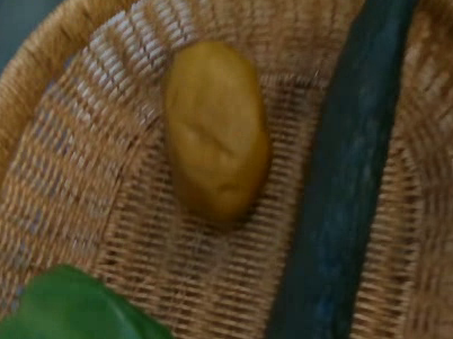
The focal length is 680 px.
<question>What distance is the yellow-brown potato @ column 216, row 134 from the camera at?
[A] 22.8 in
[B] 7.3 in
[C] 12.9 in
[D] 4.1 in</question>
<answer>C</answer>
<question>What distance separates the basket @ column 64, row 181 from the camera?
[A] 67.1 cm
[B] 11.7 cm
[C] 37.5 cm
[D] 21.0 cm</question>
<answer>C</answer>
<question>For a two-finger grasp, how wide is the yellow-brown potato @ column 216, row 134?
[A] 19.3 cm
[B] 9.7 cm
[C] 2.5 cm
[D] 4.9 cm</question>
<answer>D</answer>
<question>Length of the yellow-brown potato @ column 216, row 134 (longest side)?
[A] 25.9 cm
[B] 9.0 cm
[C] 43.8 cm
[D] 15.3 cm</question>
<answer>B</answer>
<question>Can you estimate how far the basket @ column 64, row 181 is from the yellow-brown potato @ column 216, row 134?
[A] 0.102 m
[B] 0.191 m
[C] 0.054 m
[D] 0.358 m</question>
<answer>A</answer>
